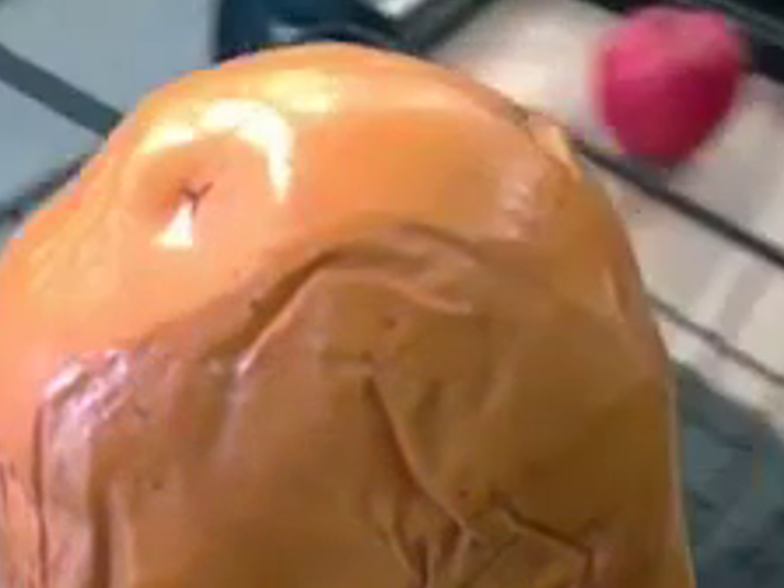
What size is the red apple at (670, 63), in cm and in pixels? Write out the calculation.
True size ≈ 6.3 cm
Edge pixels: (640, 156), (688, 13)
Size in pixels = √((688 - 640)² + (156 - 13)²) = 151 px
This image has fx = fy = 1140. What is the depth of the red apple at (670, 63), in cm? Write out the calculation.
Distance from the camera = focal length × true size / size in pixels = 1140 × 6.3 / 151 = 47.6 cm
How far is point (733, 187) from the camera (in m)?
0.52
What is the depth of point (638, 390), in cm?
7.8
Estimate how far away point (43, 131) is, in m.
1.85
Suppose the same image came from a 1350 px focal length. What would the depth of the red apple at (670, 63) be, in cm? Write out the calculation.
Distance from the camera = focal length × true size / size in pixels = 1350 × 6.3 / 151 = 56.3 cm
